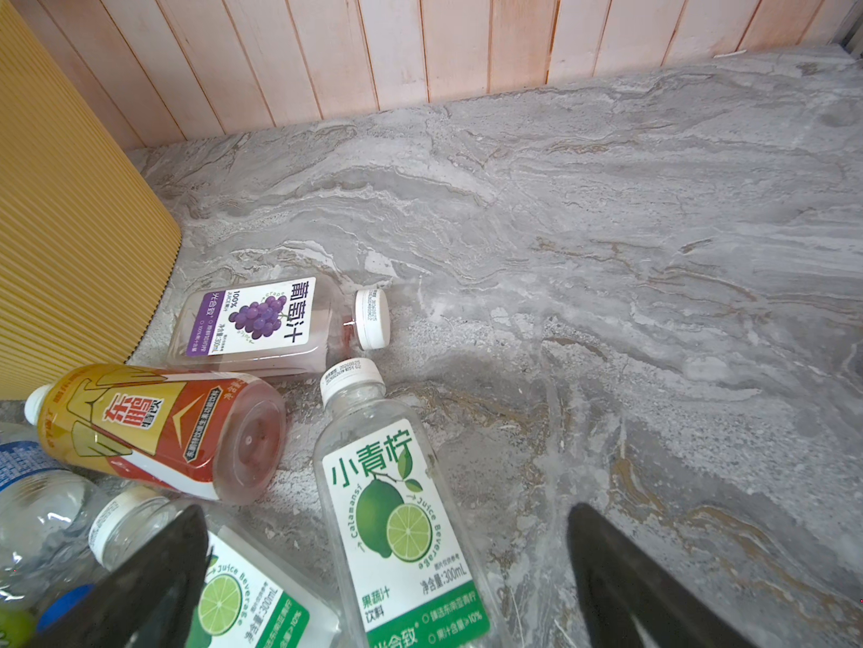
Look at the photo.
Input: For a grab at the centre of this view, which way should the robot correct to get the yellow lattice bin seen at <39, 237>, right or left?
Output: left
Input: Starting from the centre of the picture, which direction leads toward the yellow lattice bin seen at <39, 237>, left or right?
Output: left
